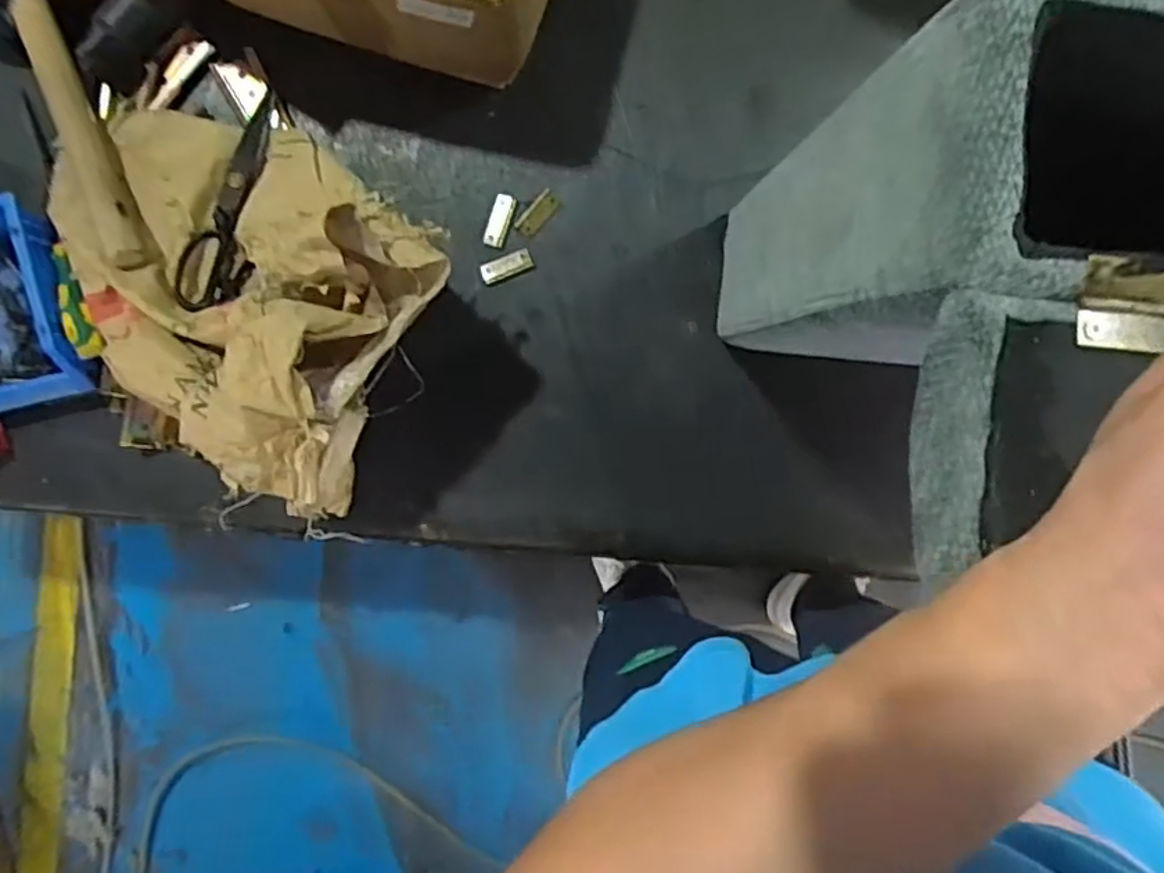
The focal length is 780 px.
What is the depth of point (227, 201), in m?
0.695
